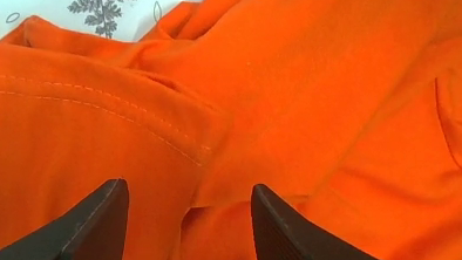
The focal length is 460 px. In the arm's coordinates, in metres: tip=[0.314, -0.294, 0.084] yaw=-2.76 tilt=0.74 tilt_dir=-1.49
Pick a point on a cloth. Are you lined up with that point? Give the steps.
Cloth: pixel (317, 62)
Going straight down, the gripper lands at: (167, 170)
Offset right in the image ≈ 0.059 m
Offset up in the image ≈ 0.041 m
Image right, in the arm's axes = (cos(yaw), sin(yaw)) = (cos(-2.76), sin(-2.76)) = (-0.928, -0.372)
Image up, in the arm's axes = (-sin(yaw), cos(yaw)) = (0.372, -0.928)
Move = offset right × image right + offset up × image up = 0.059 × (-0.928, -0.372) + 0.041 × (0.372, -0.928) = (-0.040, -0.060) m
Target = tip + move = (0.314, -0.294) + (-0.040, -0.060) = (0.274, -0.354) m
Distance to move = √((-0.040)² + (-0.060)²) = 0.072 m
Lined up (within 0.02 m)? 0.072 ≥ 0.02, so no
